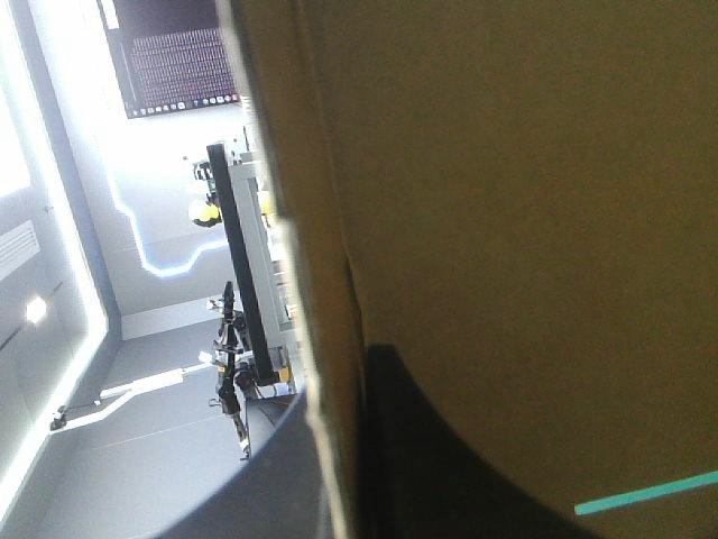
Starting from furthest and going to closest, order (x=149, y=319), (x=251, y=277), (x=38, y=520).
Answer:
(x=149, y=319)
(x=38, y=520)
(x=251, y=277)

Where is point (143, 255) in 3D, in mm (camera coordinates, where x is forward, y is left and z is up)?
(4459, 1691, -109)

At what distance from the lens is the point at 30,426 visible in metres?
3.653

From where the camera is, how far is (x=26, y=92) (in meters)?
3.777

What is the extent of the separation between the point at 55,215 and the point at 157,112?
1045mm

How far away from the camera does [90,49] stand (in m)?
3.967

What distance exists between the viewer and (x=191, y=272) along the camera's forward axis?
4.601 meters

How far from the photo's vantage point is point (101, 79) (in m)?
4.034

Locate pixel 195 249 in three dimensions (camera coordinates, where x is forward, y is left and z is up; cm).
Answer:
(455.8, 130.1, -6.5)

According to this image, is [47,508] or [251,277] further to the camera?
[47,508]

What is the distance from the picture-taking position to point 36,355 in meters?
3.764

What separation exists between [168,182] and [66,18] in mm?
1296

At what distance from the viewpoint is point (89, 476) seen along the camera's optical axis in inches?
147.33

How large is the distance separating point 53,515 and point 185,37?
3.316 meters

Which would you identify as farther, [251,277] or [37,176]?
[37,176]

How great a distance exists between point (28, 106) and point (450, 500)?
4.465 metres

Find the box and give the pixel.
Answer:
[504, 225]

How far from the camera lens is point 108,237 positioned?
434.8 cm
